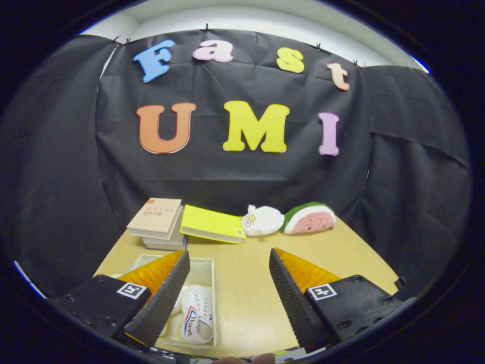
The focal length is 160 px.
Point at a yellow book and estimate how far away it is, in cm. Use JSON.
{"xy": [213, 225], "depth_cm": 59.4}
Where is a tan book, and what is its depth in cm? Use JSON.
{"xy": [152, 223], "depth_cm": 51.4}
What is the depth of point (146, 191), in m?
0.826
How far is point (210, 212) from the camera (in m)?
0.686
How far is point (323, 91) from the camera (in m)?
0.734
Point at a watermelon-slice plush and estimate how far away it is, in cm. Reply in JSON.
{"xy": [309, 218], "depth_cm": 66.6}
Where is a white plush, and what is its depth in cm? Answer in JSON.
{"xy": [262, 221], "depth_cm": 64.6}
